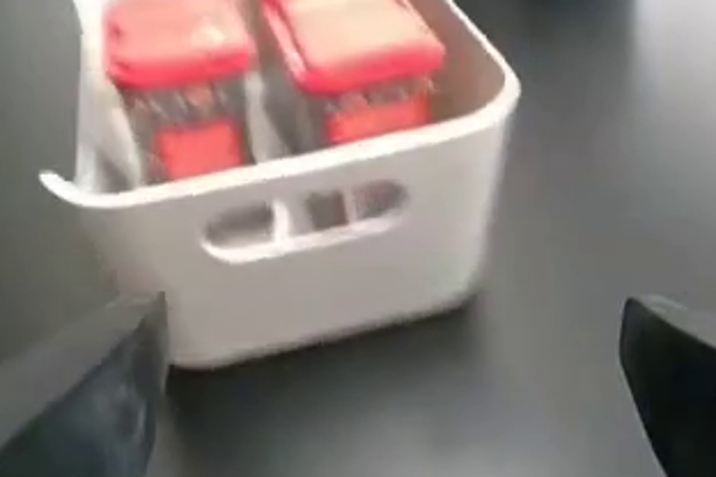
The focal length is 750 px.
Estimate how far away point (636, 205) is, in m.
0.28
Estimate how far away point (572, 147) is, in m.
0.32
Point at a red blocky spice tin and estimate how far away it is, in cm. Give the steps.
Position in the image: (180, 49)
Edge pixels: (123, 93), (252, 63)
Size in the image = sqrt((252 - 123)**2 + (93 - 63)**2) = 132 px
Actual size ~ 4.9 cm
Distance = focal length * actual size / size in the image = 750 * 4.9 / 132 = 27.8 cm
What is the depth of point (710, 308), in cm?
24.4
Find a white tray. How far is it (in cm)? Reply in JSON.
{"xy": [283, 290], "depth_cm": 23.6}
